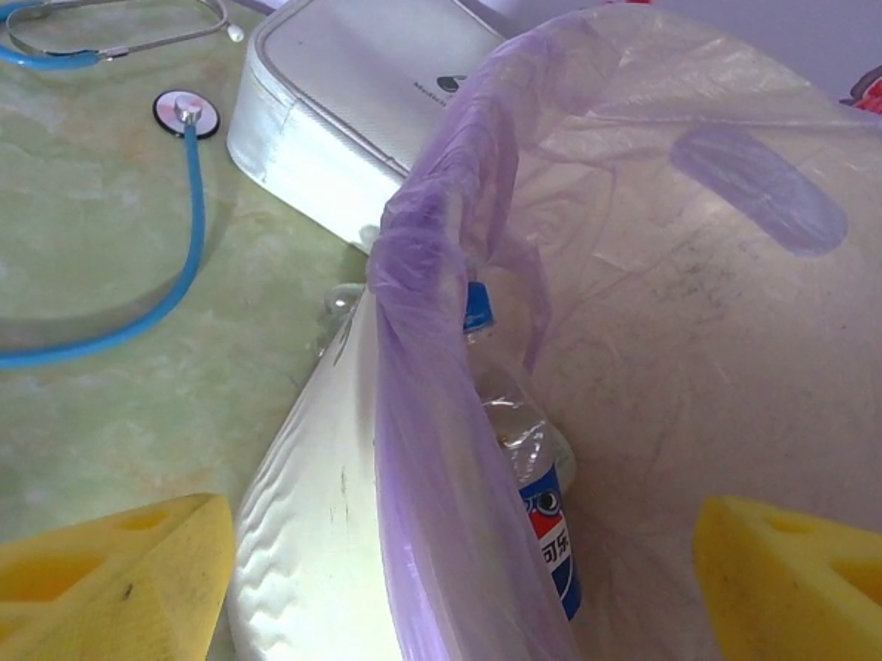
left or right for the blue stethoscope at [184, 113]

left

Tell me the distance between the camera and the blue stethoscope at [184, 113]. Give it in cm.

approximately 42.5 centimetres

